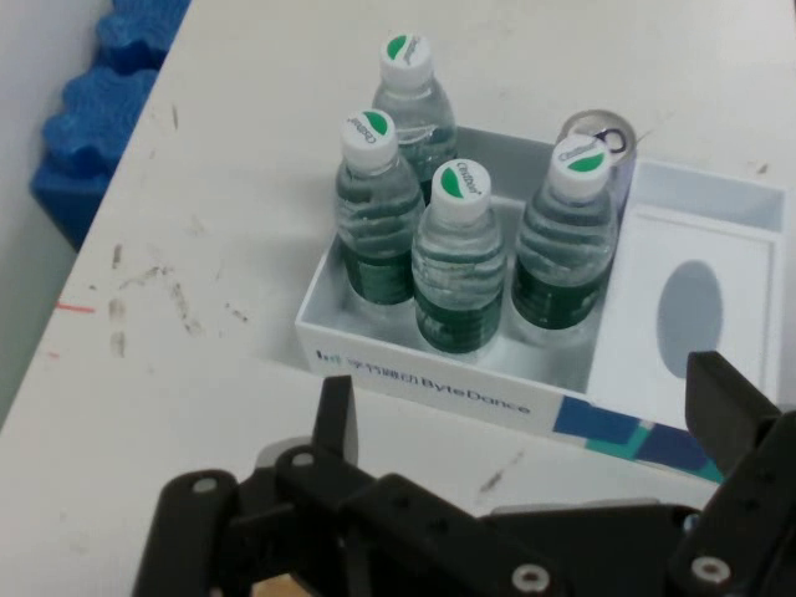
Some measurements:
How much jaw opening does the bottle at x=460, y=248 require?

around 56 mm

